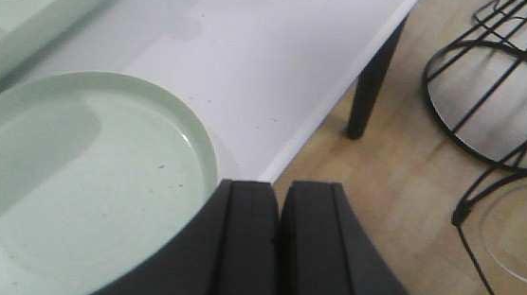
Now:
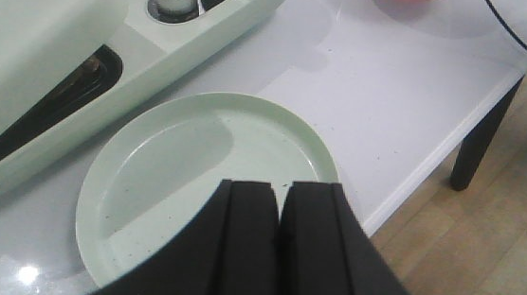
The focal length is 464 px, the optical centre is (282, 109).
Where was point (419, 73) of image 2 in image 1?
[297, 35]
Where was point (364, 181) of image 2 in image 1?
[246, 152]
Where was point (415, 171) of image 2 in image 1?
[297, 136]
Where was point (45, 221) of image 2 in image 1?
out of view
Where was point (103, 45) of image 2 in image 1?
out of view
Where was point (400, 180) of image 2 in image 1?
[282, 146]
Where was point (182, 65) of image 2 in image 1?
[28, 43]
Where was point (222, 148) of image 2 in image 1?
[87, 134]
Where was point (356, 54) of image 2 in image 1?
[233, 18]
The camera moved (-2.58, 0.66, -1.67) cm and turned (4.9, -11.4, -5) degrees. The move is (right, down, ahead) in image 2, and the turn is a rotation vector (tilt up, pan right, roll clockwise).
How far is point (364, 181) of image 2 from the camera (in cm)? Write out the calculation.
Match in image 1: (246, 152)
Lens distortion: small
With the camera's turn undone = (246, 152) rotated by (-4.9, 11.4, 5) degrees = (333, 193)
Disparity in x = 333 - 364 = -31 px
Pixels from centre = 333 - 282 = 51 px
Depth = (focal length * move right - pixels from centre * move ahead) / disparity = (464 * (-2.58) - 51 * (-1.67)) / (-31) = (-1197.12 - (-85.17)) / (-31) = -1111.95 / (-31) = 35.9 cm
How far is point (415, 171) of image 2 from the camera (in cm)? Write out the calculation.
Match in image 1: (297, 136)
Lens distortion: small
With the camera's turn undone = (297, 136) rotated by (-4.9, 11.4, 5) degrees = (387, 183)
Disparity in x = 387 - 415 = -28 px
Pixels from centre = 387 - 282 = 105 px
Depth = (focal length * move right - pixels from centre * move ahead) / disparity = (464 * (-2.58) - 105 * (-1.67)) / (-28) = (-1197.12 - (-175.35)) / (-28) = -1021.77 / (-28) = 36.5 cm
